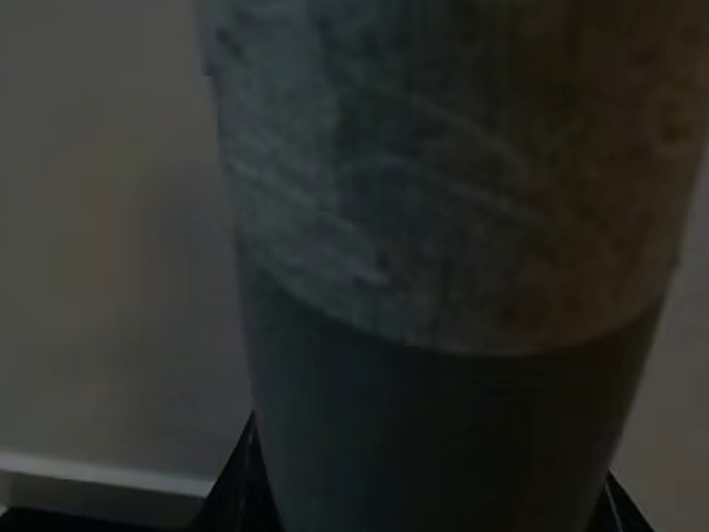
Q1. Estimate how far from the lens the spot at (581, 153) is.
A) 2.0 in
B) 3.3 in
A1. A)

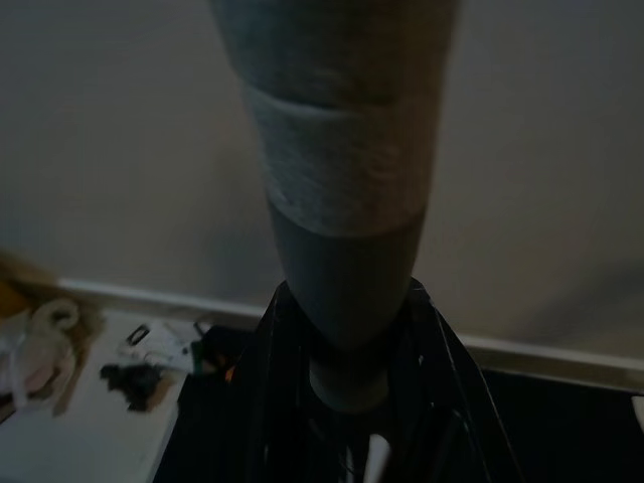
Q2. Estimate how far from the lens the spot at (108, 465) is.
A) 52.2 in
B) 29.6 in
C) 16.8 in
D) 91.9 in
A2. B)

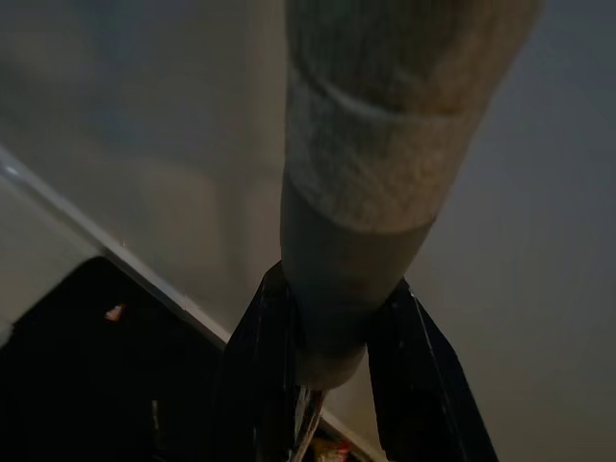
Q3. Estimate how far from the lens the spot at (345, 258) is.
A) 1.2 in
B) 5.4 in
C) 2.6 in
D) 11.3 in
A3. C)

